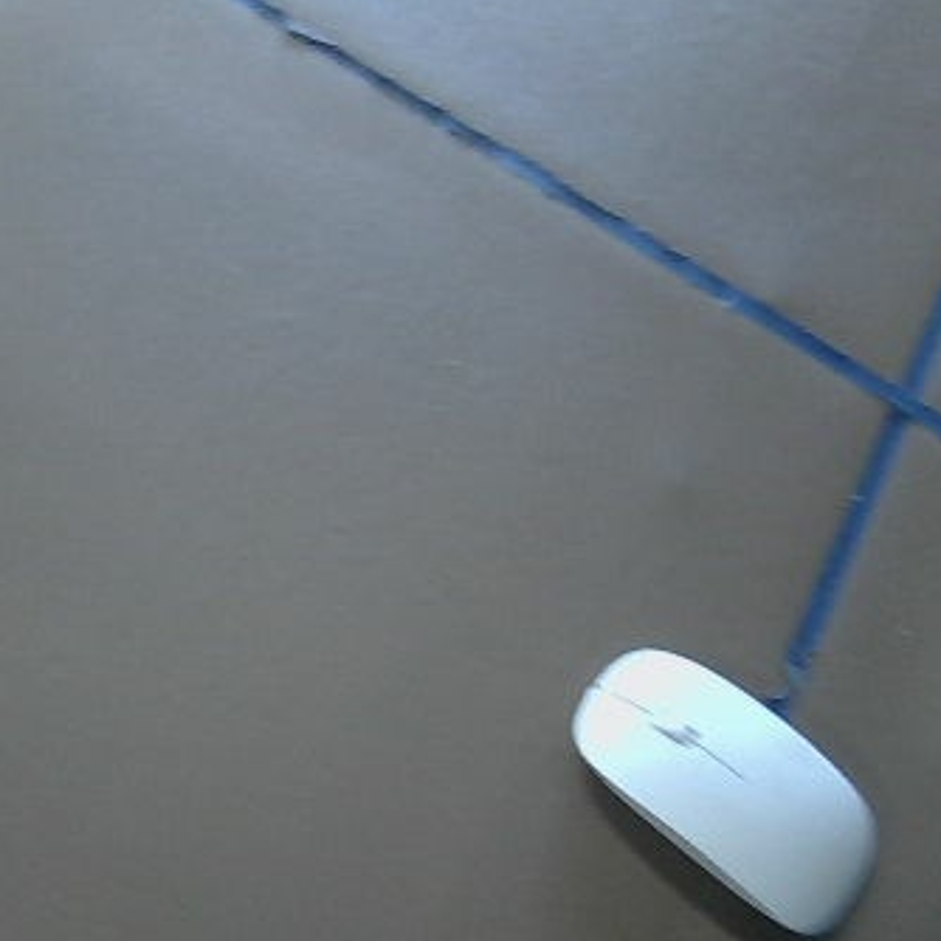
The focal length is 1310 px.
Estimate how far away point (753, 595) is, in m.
0.480
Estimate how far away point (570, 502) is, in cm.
47.5
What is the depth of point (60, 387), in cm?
44.4
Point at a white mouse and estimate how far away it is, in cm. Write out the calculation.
Position in the image: (686, 748)
Edges: (602, 677), (861, 889)
Span in pixels = √((861 - 602)² + (889 - 677)²) = 335 px
Physical span ≈ 11.2 cm
Distance from the camera = focal length × physical span / span in pixels = 1310 × 11.2 / 335 = 43.8 cm
